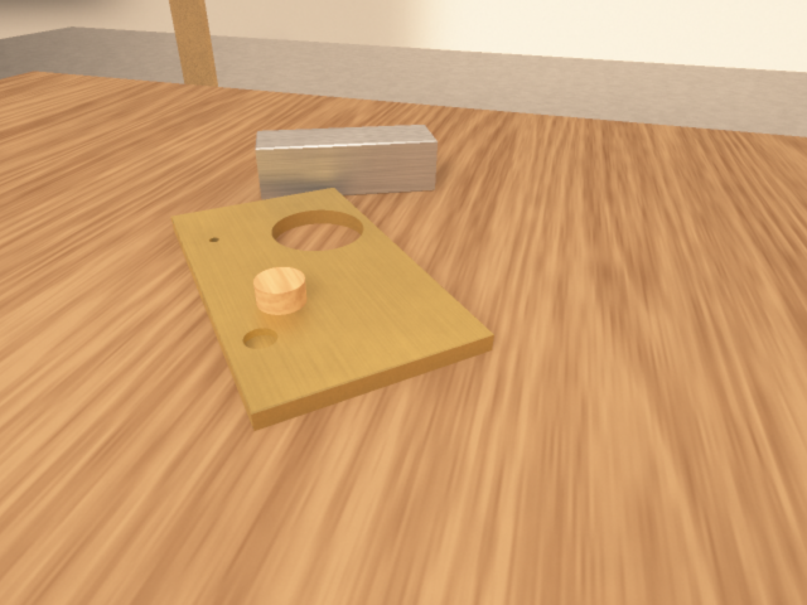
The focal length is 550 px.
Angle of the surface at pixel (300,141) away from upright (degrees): 88
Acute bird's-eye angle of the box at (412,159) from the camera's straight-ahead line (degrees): 78
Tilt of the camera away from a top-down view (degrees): 56
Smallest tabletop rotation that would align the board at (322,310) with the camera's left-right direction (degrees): 62
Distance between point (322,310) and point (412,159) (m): 0.15
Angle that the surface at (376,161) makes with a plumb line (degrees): 0
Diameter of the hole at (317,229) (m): 0.05
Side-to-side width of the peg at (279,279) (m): 0.02
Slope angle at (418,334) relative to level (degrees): 0
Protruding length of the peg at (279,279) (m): 0.01
